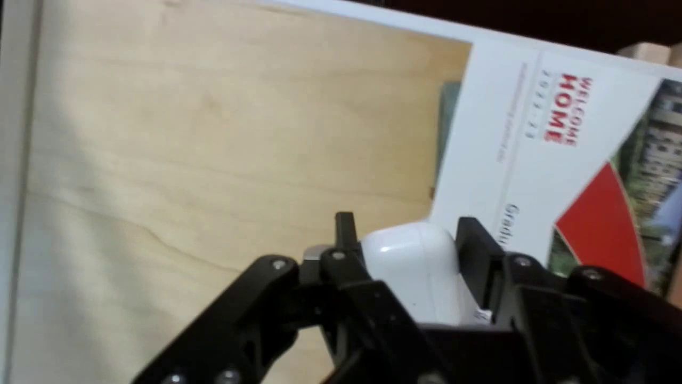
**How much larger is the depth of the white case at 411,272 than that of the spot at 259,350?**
5.5 cm

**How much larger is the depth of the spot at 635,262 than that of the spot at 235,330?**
12.5 cm

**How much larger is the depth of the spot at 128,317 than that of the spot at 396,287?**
7.4 cm

